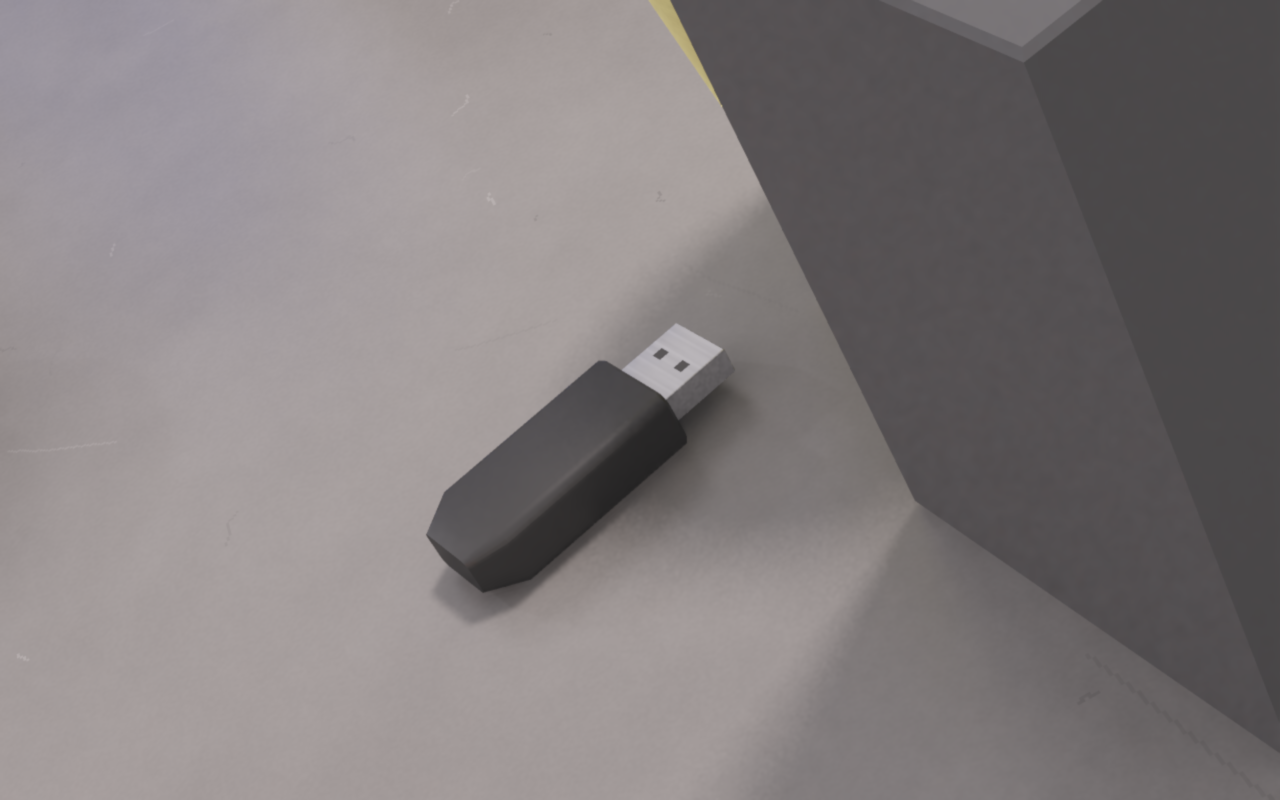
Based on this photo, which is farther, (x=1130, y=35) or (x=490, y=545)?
(x=490, y=545)

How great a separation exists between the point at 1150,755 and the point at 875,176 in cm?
7.4

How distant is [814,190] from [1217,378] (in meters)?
0.055

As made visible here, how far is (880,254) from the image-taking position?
0.262 m

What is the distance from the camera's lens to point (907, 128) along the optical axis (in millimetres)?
232

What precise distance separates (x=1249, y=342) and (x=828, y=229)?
5.7 centimetres

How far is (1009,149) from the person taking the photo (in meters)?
0.216

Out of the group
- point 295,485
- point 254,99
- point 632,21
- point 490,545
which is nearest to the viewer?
point 490,545

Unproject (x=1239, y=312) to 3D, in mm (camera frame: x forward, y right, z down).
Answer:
(228, 56, -8)

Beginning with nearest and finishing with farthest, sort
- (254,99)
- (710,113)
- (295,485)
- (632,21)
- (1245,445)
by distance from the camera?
(1245,445) → (295,485) → (710,113) → (632,21) → (254,99)

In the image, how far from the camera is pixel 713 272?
36.8cm

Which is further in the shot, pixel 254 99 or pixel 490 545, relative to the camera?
pixel 254 99

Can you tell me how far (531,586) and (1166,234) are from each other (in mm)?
136

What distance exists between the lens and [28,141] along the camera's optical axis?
49.8cm

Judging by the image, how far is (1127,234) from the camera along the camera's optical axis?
0.216 metres

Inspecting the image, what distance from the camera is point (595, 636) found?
0.320m

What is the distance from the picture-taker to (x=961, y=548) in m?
0.304

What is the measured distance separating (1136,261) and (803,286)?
0.459 feet

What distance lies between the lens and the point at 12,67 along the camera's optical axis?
527 mm

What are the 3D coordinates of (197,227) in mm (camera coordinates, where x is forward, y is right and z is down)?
(443, -81, -32)

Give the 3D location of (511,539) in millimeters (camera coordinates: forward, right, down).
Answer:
(328, -17, 19)

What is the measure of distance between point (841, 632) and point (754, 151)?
0.065 metres
